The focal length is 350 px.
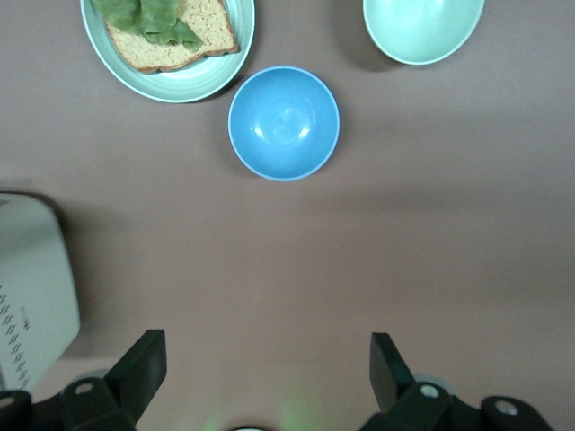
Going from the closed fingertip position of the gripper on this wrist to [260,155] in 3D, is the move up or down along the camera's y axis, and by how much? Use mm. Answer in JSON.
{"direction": "up", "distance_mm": 145}

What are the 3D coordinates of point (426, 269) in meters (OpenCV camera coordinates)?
(0.217, 0.081, 0.555)

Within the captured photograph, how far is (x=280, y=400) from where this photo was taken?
0.634m

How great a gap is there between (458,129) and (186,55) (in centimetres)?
37.4

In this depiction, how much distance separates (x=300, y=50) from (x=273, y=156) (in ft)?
0.458

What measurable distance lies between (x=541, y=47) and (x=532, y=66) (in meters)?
0.024

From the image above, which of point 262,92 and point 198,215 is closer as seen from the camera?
point 262,92

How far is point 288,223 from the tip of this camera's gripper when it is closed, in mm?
361

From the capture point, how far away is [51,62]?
1.433 feet

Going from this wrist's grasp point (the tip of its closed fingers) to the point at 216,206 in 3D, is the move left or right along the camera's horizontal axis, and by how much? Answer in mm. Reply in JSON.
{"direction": "left", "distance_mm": 98}

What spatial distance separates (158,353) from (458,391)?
67.4 cm

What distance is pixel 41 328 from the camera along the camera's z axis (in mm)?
448

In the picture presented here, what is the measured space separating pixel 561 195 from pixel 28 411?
651 millimetres

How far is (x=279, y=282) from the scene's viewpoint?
553mm

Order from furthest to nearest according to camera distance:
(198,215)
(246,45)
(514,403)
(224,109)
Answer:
(198,215) > (224,109) > (246,45) > (514,403)

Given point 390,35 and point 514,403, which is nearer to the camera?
point 514,403

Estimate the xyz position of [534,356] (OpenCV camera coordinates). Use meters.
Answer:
(0.439, 0.247, 0.622)

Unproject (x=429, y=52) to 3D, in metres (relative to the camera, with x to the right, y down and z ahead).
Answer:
(0.171, -0.204, 0.423)

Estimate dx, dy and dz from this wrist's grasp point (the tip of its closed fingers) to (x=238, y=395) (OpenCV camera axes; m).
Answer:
(-0.083, 0.257, 0.462)

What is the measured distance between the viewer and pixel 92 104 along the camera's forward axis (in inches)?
17.93

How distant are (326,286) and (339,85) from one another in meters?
0.302

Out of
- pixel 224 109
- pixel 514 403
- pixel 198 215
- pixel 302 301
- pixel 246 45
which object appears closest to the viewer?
pixel 514 403

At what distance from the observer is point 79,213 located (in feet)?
1.649

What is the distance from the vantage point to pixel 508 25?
1.455 ft

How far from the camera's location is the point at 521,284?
1.873ft

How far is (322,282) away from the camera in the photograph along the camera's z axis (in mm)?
556

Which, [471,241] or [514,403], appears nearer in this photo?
[514,403]
